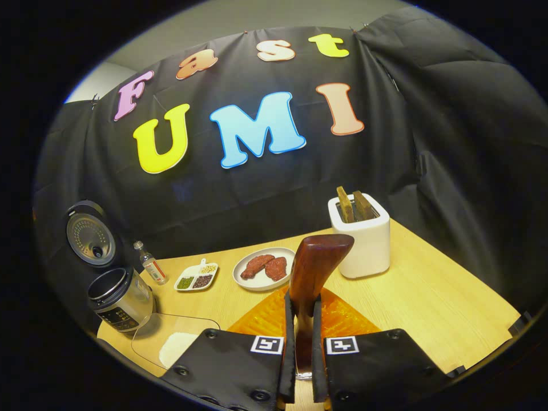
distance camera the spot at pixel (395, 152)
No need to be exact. About 28 inches.
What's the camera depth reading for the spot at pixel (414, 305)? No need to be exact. About 8 inches.
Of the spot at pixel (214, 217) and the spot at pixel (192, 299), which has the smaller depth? The spot at pixel (192, 299).
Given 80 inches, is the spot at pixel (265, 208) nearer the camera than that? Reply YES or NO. YES.
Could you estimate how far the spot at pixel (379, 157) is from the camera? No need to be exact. About 30 inches.
